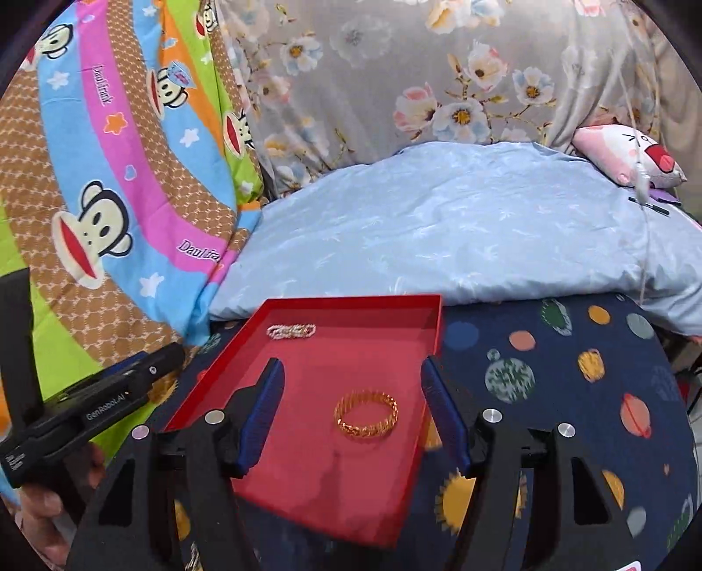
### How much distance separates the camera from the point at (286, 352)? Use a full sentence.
The point at (286, 352) lies at roughly 34 cm from the camera.

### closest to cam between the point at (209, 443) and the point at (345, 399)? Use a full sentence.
Of the point at (345, 399) and the point at (209, 443), the one nearer the lens is the point at (209, 443).

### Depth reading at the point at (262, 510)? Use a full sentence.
The estimated depth of the point at (262, 510) from the camera is 17 cm.

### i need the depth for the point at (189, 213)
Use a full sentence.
The distance from the camera to the point at (189, 213) comes out to 57 cm.

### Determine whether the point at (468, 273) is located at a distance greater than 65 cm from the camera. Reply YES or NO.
NO.

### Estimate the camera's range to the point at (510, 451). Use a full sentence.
Looking through the camera, the point at (510, 451) is about 6 cm away.

